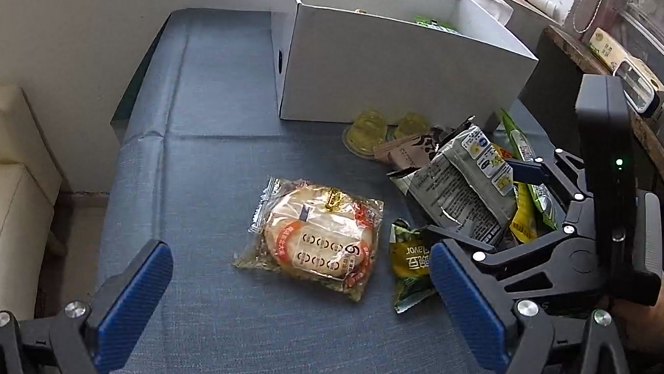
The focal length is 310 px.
<question>the round bread packet how wide
Measure in centimetres.</question>
<answer>9.2</answer>
<question>Let me check the distance from the blue desk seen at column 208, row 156 to the round bread packet seen at column 317, row 237. Measure in centimetres.</question>
<answer>11.8</answer>
<question>Say which is more distant from the camera: the round bread packet or the white box.</question>
<answer>white box</answer>
<question>Camera distance of the blue desk (centimetres)?</question>
<answer>25.9</answer>
